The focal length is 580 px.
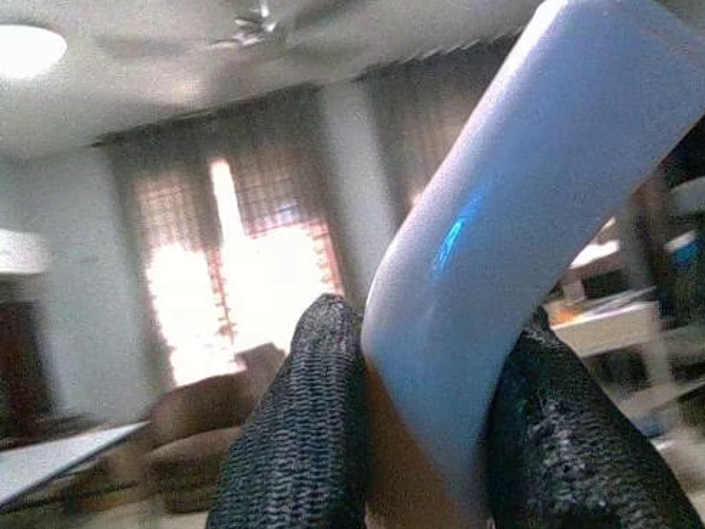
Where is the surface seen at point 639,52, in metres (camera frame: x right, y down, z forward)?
(0.036, -0.026, 0.071)

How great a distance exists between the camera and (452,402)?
74 mm

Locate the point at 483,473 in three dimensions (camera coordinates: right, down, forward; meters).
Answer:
(0.017, 0.028, 0.076)

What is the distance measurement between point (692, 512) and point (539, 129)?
0.156 ft

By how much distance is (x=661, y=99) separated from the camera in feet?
0.237

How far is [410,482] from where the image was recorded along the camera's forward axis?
7.8cm

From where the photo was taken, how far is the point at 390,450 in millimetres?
77

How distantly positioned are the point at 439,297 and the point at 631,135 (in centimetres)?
3.2

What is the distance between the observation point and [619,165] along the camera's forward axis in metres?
0.074

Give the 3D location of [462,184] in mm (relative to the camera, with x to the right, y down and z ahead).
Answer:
(15, -11, 76)

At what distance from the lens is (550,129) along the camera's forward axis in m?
0.073

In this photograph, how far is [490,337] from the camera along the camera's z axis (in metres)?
0.074

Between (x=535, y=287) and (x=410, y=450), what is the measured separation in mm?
27

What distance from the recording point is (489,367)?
7.4 cm

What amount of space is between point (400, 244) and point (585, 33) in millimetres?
36

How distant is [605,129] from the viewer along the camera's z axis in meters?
0.073

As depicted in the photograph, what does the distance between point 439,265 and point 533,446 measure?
2.5cm
